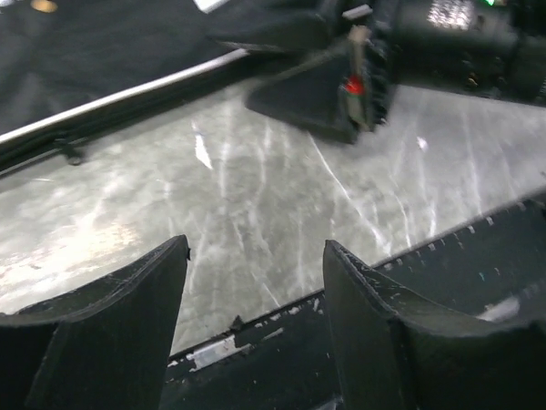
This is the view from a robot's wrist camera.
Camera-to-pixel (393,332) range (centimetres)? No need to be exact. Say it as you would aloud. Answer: Seven centimetres.
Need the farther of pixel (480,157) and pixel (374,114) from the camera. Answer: Pixel (480,157).
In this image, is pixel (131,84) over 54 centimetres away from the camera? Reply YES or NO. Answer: NO.
